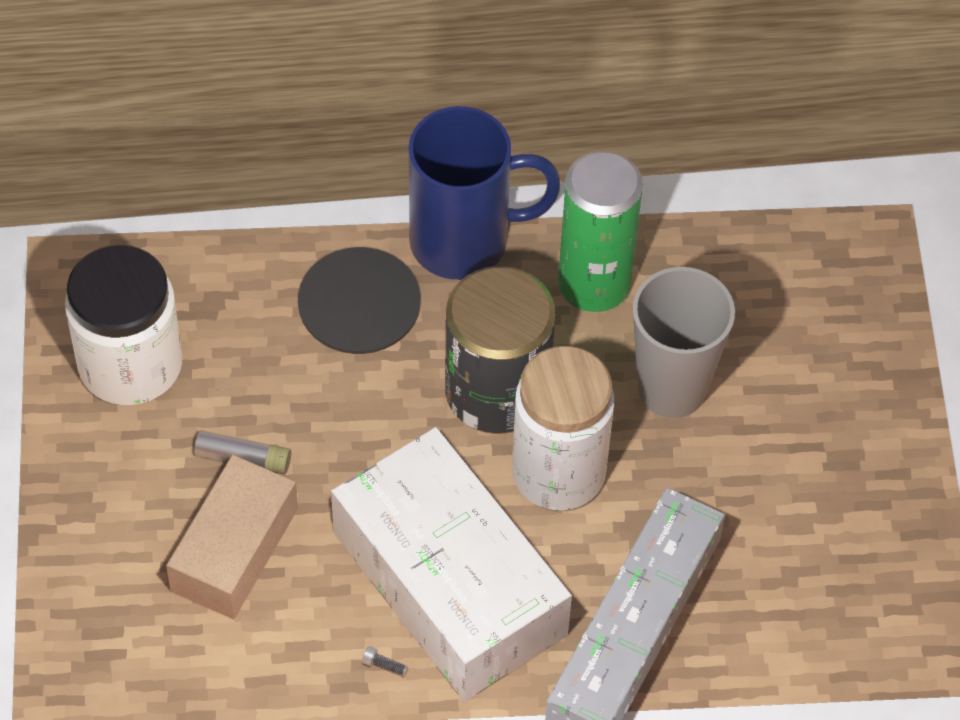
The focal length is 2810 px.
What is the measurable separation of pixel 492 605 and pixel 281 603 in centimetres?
15.8

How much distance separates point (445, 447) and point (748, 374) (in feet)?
0.802

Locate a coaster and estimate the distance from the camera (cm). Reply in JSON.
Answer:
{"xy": [359, 300], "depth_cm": 202.5}

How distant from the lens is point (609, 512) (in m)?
1.944

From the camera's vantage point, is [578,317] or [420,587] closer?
[420,587]

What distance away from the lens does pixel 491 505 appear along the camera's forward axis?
73.80 inches

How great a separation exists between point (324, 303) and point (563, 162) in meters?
0.876

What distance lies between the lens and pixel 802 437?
1.978 meters

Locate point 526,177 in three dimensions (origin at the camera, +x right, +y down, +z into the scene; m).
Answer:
(0.047, -0.185, 2.852)

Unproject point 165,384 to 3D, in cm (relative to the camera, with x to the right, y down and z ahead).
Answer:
(-22.1, 1.7, 197.4)

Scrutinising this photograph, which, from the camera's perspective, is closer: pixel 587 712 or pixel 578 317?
pixel 587 712

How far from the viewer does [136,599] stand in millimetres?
1904

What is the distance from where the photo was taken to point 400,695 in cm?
187.1

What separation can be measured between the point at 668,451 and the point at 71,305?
426 millimetres

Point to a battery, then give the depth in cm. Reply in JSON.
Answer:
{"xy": [243, 450], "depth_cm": 194.4}

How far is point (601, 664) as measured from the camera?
184.2 centimetres

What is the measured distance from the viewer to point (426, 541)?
186.0 centimetres

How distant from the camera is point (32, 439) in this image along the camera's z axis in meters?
1.966
